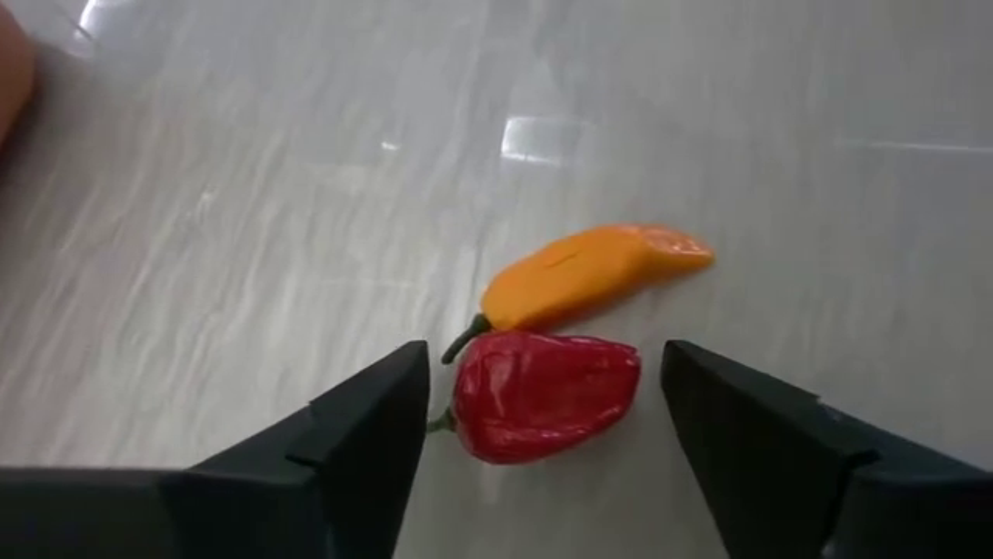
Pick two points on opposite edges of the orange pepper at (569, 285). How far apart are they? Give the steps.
Real size ≈ 1.8 cm
Opposite edges: (553, 243), (581, 315)
Apparent size = sqrt((581 - 553)^2 + (315 - 243)^2) = 77 px
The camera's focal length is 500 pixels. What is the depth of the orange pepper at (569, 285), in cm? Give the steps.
Depth = focal length * real size / apparent size = 500 * 1.8 / 77 = 11.7 cm
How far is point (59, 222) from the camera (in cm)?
14.2
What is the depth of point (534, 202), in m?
0.13
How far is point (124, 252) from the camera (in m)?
0.14
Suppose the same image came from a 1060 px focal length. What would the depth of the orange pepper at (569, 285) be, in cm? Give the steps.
Depth = focal length * real size / apparent size = 1060 * 1.8 / 77 = 24.8 cm
